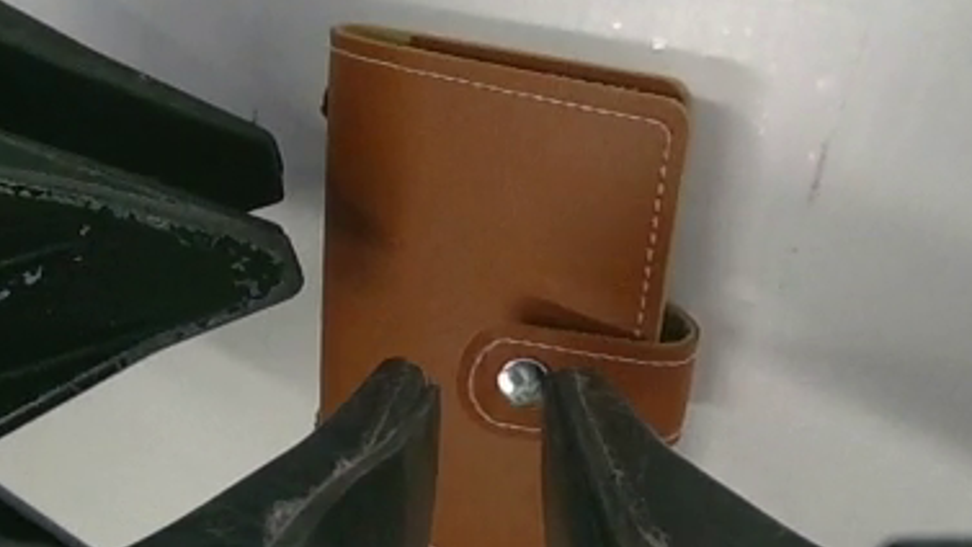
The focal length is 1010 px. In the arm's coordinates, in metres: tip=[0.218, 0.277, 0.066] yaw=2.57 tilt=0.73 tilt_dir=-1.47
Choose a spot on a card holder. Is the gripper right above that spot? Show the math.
Card holder: pixel (501, 181)
Spot straight below the gripper: (605, 293)
Offset right in the picture ≈ -0.020 m
Offset up in the picture ≈ 0.019 m
Picture right, in the arm's axes = (cos(yaw), sin(yaw)) = (cos(2.57), sin(2.57)) = (-0.841, 0.541)
Picture up, in the arm's axes = (-sin(yaw), cos(yaw)) = (-0.541, -0.841)
Move = offset right × picture right + offset up × picture up = -0.020 × (-0.841, 0.541) + 0.019 × (-0.541, -0.841) = (0.007, -0.027) m
Target = tip + move = (0.218, 0.277) + (0.007, -0.027) = (0.225, 0.250) m
Distance to move = √(0.007² + (-0.027)²) = 0.028 m
Lined up (within 0.02 m)? 0.028 ≥ 0.02, so no
